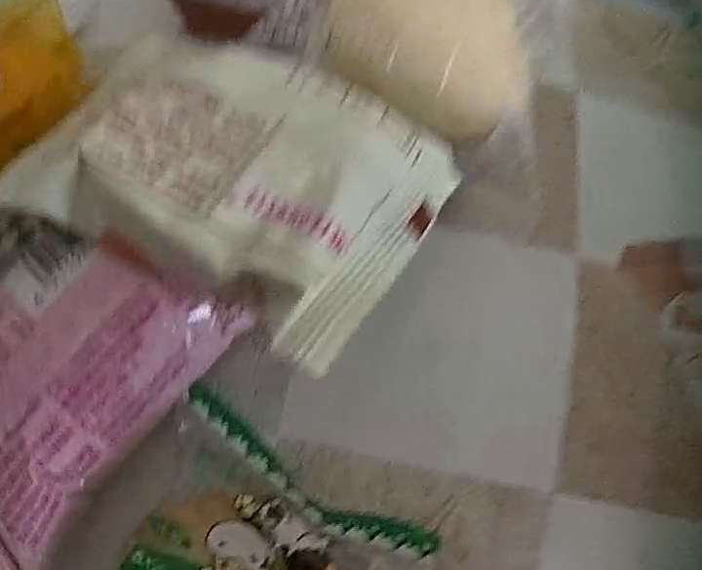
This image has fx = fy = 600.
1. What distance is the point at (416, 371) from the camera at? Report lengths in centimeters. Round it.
14 centimeters
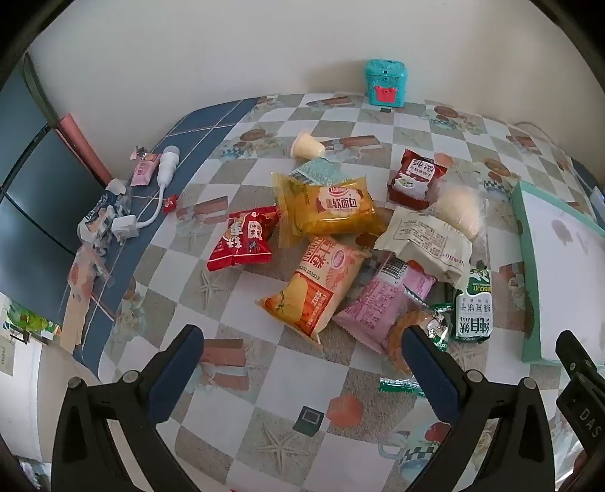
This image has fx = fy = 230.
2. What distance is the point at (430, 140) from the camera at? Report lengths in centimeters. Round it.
29 centimeters
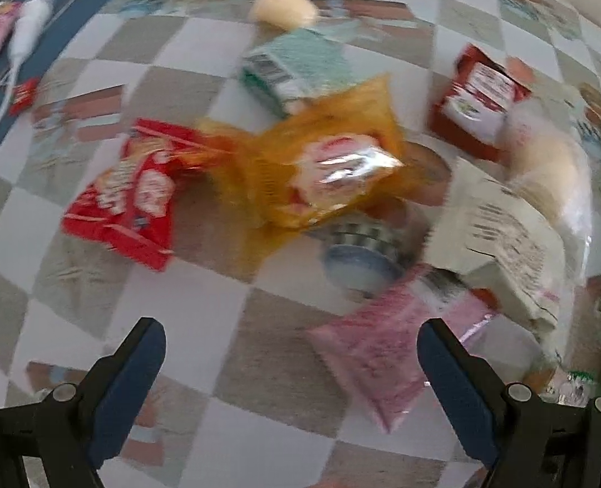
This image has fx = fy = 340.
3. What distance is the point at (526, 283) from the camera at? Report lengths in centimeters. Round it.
12 centimeters
